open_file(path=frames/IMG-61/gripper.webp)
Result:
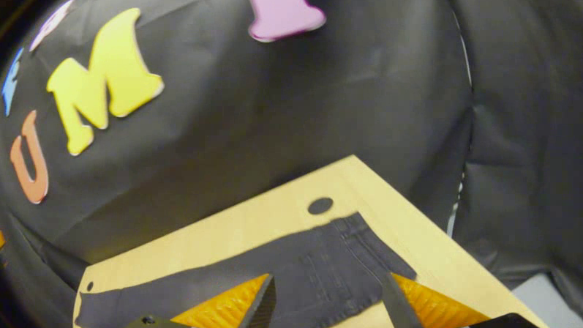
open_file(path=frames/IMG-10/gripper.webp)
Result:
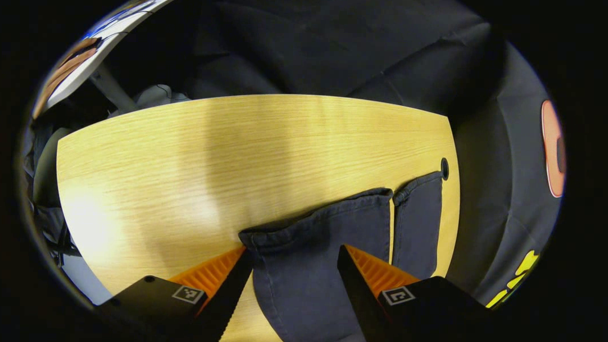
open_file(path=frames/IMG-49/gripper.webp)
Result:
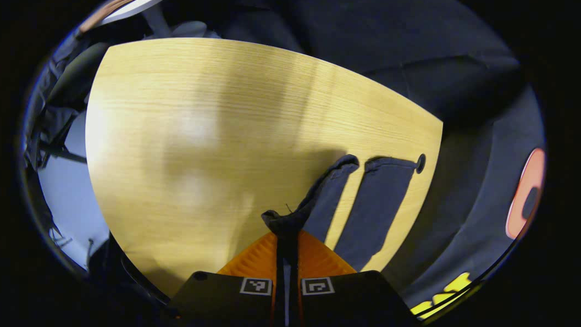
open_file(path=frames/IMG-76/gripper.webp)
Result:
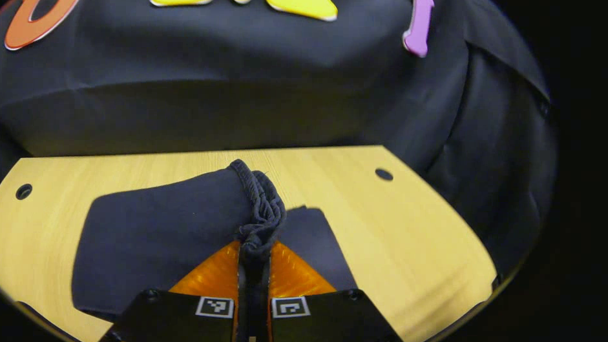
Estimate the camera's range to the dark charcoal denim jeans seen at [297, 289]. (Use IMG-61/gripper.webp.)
272 millimeters
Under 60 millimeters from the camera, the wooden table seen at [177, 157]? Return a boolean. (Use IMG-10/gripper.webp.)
false
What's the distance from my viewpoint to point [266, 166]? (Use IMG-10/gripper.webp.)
153 millimeters
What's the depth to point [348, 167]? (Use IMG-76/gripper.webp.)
472 millimeters
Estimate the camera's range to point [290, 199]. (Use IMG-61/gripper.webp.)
508 millimeters
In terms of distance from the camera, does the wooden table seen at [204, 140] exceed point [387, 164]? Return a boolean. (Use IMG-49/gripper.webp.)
false
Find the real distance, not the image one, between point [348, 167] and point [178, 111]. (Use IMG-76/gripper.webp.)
386 millimeters
